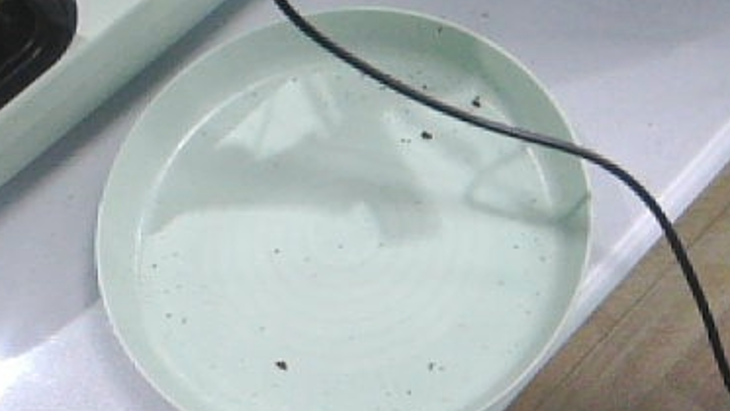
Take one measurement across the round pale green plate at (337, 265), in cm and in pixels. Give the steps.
Actual span ≈ 17.9 cm
Opposite edges: (116, 165), (534, 361)
Span in pixels = sqrt((534 - 116)^2 + (361 - 165)^2) = 462 px
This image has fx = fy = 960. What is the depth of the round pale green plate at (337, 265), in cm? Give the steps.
Depth = focal length * actual span / span in pixels = 960 * 17.9 / 462 = 37.2 cm
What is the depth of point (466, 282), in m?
0.358
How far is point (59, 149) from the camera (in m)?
0.409
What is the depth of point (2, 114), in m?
0.347
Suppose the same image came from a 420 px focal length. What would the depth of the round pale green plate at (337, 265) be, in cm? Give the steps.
Depth = focal length * actual span / span in pixels = 420 * 17.9 / 462 = 16.3 cm
